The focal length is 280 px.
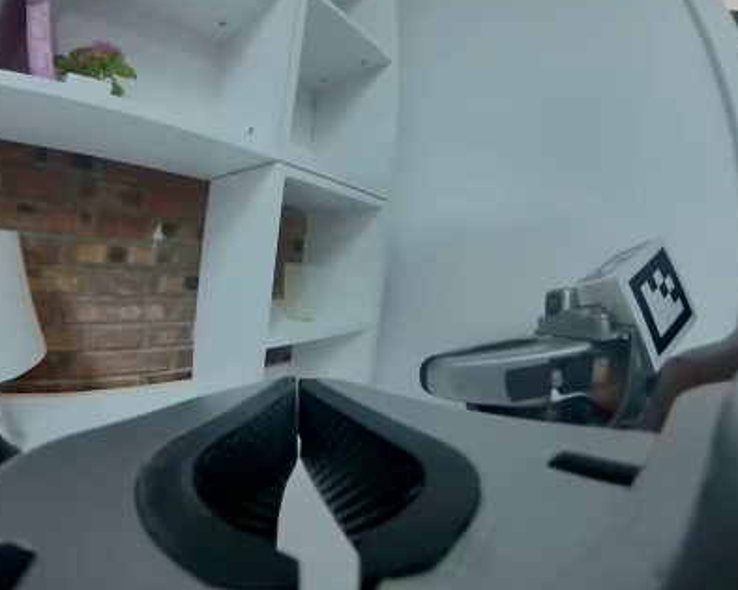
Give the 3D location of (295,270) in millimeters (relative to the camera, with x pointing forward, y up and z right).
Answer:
(470, 40, -124)

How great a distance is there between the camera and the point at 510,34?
0.510 m

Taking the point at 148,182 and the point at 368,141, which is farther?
the point at 368,141

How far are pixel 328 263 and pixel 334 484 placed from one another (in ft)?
1.873

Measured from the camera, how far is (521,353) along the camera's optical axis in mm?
176

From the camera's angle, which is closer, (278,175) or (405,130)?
(278,175)

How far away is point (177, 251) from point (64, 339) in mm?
294

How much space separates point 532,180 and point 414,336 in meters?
0.432

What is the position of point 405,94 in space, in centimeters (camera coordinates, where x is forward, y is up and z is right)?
(66.6, 53.2, 12.6)

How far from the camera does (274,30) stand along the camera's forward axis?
0.308 metres

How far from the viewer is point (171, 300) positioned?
0.514m

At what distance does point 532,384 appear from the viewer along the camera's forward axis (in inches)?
6.63

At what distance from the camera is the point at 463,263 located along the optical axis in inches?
25.34

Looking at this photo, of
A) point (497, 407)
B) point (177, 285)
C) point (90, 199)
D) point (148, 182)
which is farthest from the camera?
point (177, 285)

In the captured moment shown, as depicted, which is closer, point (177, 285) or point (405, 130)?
point (177, 285)

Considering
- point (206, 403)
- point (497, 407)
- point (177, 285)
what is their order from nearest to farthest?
point (206, 403)
point (497, 407)
point (177, 285)

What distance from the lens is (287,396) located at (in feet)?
0.334

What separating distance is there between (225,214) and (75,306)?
0.349 m

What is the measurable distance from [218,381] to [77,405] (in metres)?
0.267

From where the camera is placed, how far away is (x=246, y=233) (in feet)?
1.234

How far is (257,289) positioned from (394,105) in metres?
0.487

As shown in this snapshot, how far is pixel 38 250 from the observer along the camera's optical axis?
0.272 meters

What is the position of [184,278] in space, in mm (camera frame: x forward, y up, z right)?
(530, 26, -398)
